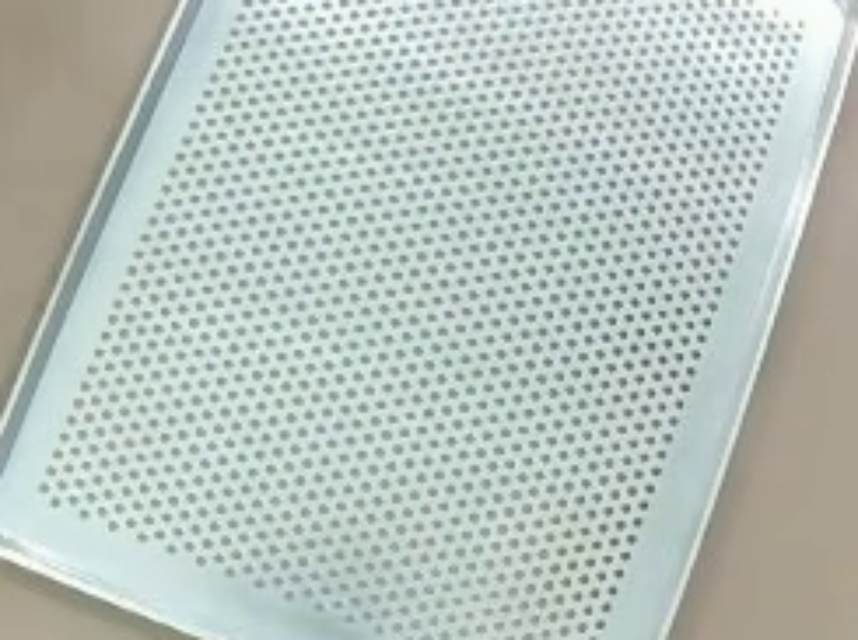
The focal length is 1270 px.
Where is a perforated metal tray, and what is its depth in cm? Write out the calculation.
Position in the image: (376, 407)
Opposite edges: (120, 145), (746, 389)
Span in pixels = sqrt((746 - 120)^2 + (389 - 145)^2) = 672 px
True span: about 30.7 cm
Distance from the camera = focal length * true span / span in pixels = 1270 * 30.7 / 672 = 58.0 cm
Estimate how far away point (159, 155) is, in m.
0.567
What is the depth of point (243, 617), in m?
0.546
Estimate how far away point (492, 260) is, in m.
0.565
